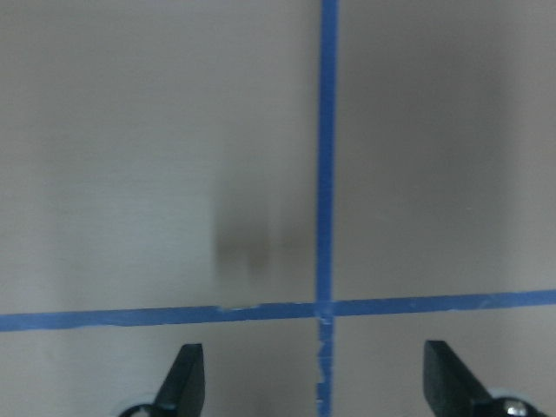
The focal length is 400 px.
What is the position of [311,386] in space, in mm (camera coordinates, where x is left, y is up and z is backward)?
(-19, -110, -251)

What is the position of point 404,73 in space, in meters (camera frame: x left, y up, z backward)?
(-0.073, 0.081, -0.239)

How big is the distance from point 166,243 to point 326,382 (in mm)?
131

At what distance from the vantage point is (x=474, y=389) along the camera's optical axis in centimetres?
11.3

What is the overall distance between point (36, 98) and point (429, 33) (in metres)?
0.23

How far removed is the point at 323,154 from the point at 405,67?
0.231 ft

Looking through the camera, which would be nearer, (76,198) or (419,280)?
(76,198)

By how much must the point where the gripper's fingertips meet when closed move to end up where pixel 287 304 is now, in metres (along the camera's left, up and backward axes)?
(0.008, 0.000, -0.084)

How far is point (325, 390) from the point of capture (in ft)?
0.83

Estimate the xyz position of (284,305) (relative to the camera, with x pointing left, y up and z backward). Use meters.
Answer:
(-0.003, -0.058, -0.244)

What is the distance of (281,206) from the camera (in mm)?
239

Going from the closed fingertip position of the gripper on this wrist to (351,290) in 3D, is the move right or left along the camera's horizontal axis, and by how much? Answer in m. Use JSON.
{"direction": "right", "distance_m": 0.031}

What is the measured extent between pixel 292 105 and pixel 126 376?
0.615ft

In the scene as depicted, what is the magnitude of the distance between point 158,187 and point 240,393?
0.14m

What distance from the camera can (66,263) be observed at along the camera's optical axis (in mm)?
230

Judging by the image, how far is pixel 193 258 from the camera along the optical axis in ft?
0.78

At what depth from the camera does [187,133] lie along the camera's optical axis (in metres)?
0.23

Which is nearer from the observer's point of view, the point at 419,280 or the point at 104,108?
the point at 104,108

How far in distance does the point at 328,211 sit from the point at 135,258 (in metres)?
0.12

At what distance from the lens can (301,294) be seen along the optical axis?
245 mm

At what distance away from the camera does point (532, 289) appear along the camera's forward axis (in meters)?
0.26

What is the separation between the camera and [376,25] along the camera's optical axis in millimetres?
234

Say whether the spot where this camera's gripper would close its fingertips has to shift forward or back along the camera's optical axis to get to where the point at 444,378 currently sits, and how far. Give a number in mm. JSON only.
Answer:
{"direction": "back", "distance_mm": 31}

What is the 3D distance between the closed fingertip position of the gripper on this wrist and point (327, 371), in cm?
10.2
